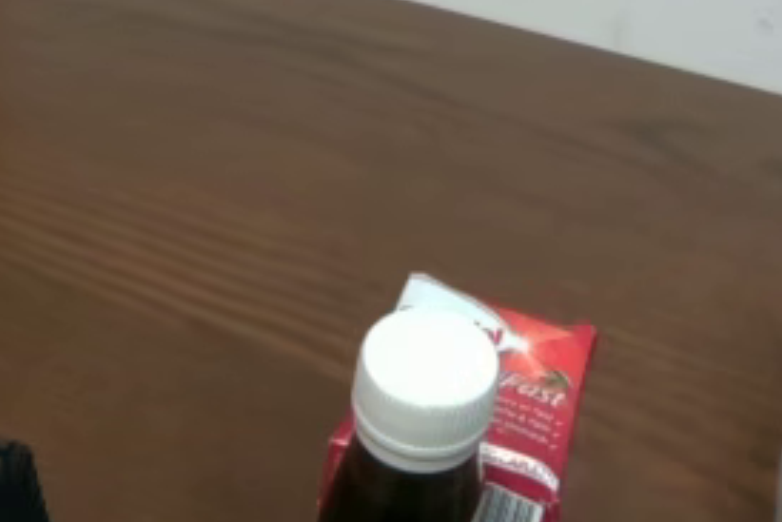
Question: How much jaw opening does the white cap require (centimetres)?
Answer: The white cap has a width of 2.8 cm.

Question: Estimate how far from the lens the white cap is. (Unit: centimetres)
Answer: Along the camera's viewing axis, the white cap is 18.7 cm out.

